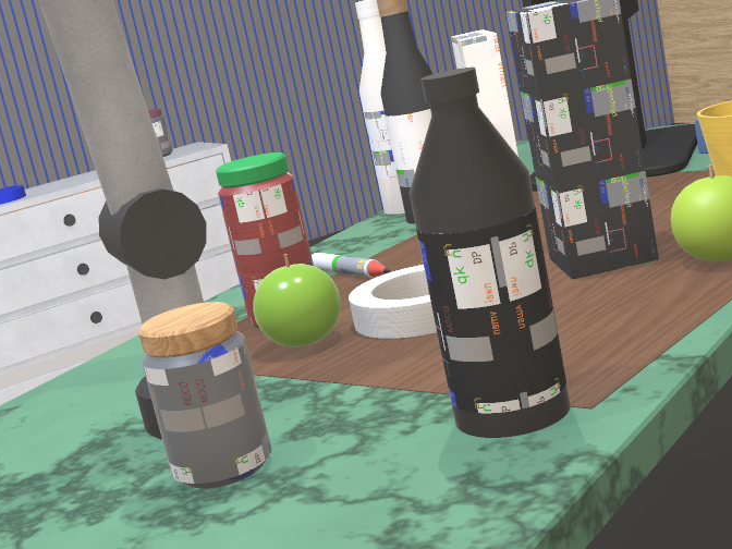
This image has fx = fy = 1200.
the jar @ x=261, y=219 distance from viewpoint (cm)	94
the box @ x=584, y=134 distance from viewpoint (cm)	91
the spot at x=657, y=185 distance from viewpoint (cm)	119
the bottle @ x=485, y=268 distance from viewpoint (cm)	64
